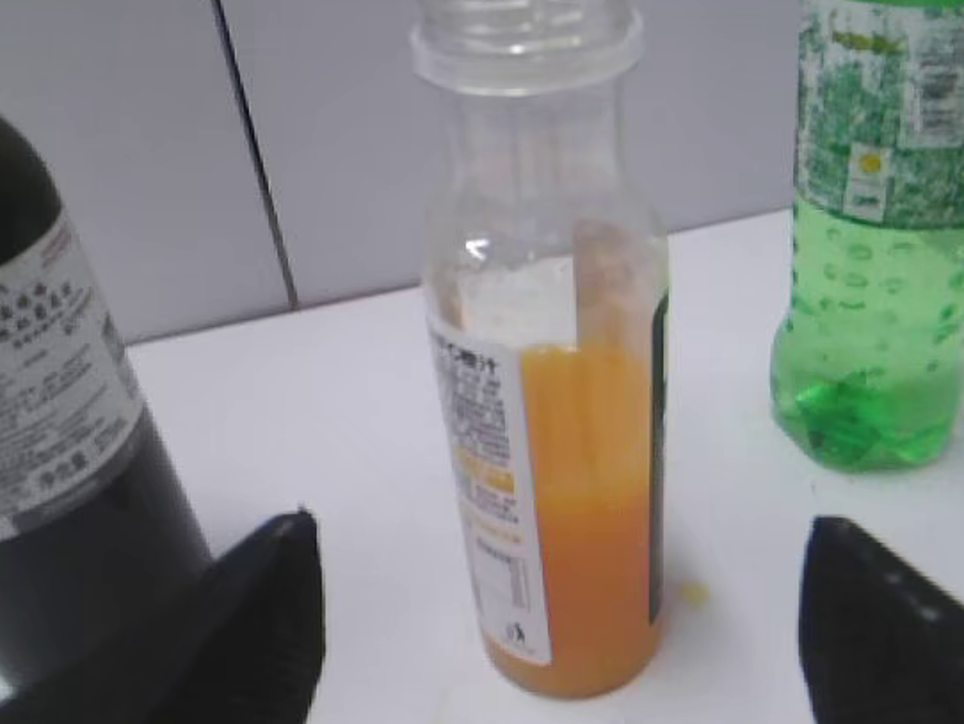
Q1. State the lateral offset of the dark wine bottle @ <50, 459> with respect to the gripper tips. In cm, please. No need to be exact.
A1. Looks like 11 cm to the left.

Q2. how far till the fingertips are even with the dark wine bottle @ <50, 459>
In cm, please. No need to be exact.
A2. About 6 cm, forward only.

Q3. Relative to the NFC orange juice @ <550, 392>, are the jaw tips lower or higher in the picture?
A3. In the picture, the jaw tips appear lower than the NFC orange juice @ <550, 392>.

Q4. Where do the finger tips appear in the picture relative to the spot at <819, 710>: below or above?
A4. In the picture, the finger tips are above the spot at <819, 710>.

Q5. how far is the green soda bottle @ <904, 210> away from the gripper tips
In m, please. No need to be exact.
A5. 0.16 m, roughly.

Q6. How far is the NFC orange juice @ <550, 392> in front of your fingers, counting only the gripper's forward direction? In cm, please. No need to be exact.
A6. 6 cm more.

